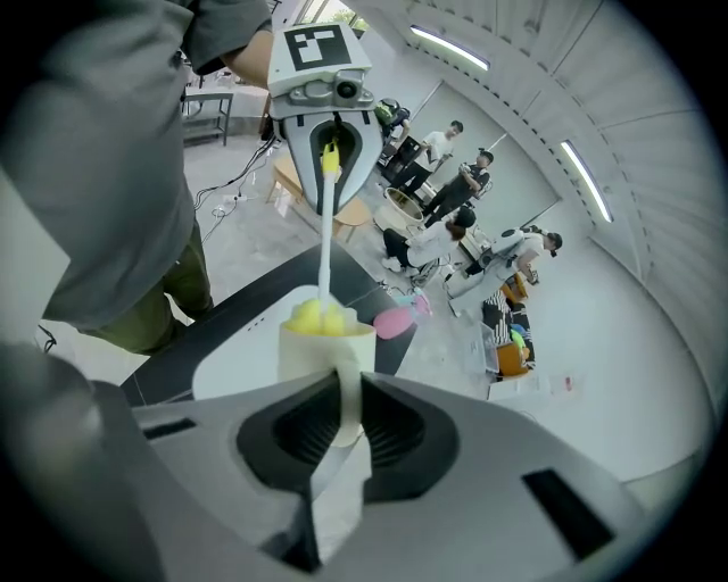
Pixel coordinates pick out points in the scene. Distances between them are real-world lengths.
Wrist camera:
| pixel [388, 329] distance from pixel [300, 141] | 18 in |
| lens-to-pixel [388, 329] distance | 19 in |
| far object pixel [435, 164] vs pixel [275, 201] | pixel [435, 164] |
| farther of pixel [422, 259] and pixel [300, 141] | pixel [422, 259] |
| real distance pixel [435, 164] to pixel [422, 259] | 75 in |
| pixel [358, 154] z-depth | 5 in |
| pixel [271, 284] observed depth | 18 in |
